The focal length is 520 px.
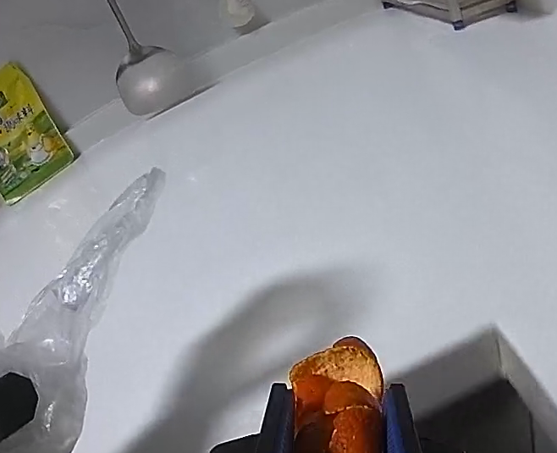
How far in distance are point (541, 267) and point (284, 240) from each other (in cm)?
15.2

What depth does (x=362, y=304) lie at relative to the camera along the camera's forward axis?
0.791 feet

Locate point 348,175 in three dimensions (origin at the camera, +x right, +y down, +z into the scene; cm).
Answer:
(4.6, -3.4, 34.2)

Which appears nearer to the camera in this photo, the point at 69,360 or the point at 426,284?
the point at 69,360

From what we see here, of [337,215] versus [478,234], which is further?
[337,215]

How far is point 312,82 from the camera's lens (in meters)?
0.528

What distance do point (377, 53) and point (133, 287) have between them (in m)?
0.353

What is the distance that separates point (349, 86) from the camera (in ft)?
1.557

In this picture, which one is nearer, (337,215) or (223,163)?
(337,215)

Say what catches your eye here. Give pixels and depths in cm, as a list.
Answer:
- orange peel (335, 427): 11.0 cm

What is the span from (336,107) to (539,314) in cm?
29.4

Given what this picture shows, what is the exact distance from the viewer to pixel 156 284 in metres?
0.334

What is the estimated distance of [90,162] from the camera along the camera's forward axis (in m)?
0.659

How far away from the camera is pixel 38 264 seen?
463 millimetres

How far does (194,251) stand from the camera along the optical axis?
0.348 metres

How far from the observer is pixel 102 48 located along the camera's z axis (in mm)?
661

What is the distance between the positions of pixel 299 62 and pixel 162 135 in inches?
7.26

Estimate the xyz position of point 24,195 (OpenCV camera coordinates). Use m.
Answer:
(-0.367, -0.053, 0.691)
